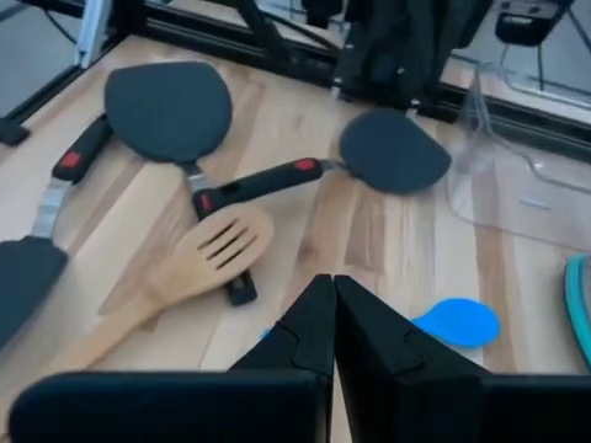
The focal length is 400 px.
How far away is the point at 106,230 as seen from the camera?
35.1 cm

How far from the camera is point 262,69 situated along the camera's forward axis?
567 millimetres

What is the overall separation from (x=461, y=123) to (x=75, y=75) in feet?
1.668

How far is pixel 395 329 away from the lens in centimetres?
7.1

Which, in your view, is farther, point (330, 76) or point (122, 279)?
point (330, 76)

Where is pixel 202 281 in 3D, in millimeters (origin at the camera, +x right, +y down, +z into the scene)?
(-72, 46, 310)

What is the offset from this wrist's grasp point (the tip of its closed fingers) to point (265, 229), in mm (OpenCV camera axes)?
(-37, -12, 233)

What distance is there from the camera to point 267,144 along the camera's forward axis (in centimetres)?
46.4

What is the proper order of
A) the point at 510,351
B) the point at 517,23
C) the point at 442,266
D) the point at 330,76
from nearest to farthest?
the point at 517,23 < the point at 510,351 < the point at 442,266 < the point at 330,76

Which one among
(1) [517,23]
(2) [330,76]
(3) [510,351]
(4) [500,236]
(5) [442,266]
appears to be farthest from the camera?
(2) [330,76]

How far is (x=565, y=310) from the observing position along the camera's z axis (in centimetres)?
37.7

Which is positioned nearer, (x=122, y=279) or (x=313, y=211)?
(x=122, y=279)

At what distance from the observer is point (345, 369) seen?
0.085m

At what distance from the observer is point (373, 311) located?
78 mm

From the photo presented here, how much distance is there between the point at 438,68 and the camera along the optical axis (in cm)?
24.5

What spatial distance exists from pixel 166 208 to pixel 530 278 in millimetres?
363

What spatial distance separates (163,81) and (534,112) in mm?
526

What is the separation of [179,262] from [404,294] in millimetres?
198

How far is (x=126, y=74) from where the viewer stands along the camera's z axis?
16.14 inches

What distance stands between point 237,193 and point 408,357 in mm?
307

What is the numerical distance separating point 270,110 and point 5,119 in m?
0.286

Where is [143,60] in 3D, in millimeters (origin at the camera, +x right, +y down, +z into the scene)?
(-203, -214, 533)

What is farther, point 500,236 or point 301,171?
point 500,236

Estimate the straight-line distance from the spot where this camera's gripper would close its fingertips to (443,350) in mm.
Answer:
47

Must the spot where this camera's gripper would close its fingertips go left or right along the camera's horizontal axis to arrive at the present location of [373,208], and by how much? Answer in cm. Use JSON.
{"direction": "right", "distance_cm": 7.2}

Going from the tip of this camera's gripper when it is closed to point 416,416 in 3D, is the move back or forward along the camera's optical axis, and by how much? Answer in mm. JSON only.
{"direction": "back", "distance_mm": 60}

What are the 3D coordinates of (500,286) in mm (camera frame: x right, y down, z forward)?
(198, 62, 384)
